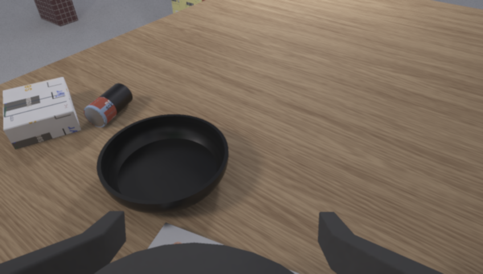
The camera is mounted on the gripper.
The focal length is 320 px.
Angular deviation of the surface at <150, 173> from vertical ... 90°
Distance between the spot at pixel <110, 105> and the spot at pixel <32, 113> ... 7.3 cm
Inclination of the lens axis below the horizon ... 40°
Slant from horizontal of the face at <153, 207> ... 86°
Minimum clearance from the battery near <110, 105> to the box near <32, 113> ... 0.8 cm
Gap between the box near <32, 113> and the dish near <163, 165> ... 6.3 cm
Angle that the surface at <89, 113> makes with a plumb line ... 0°
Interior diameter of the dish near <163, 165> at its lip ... 10.5 cm
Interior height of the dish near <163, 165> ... 2.2 cm
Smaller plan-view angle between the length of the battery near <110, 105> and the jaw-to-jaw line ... 71°
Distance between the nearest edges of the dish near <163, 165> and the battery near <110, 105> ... 4.2 cm
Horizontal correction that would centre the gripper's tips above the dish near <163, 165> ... 12.8 cm
